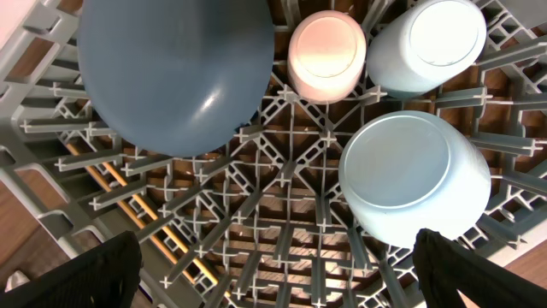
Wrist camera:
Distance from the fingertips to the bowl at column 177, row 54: 18.3 cm.
